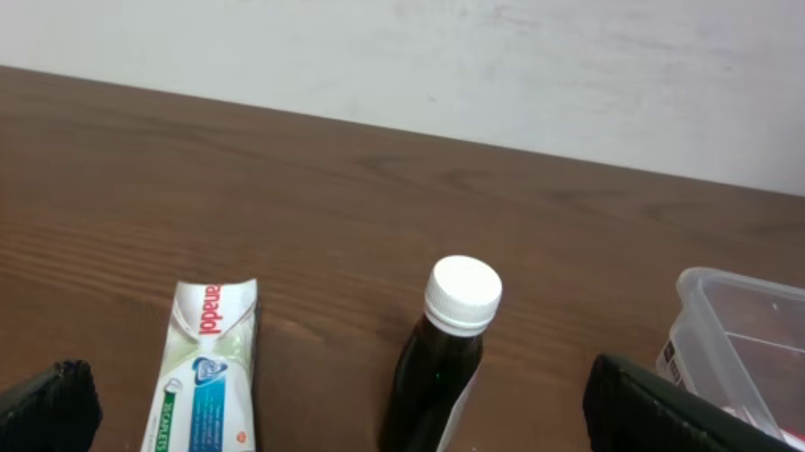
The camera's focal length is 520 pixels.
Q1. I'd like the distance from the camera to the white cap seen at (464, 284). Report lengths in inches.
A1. About 8.4 in from the camera.

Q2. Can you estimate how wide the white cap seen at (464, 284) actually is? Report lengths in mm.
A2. roughly 28 mm

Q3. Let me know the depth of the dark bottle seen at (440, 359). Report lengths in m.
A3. Roughly 0.220 m from the viewpoint.

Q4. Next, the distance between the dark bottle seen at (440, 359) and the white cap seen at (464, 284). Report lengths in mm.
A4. Around 35 mm, point to point.

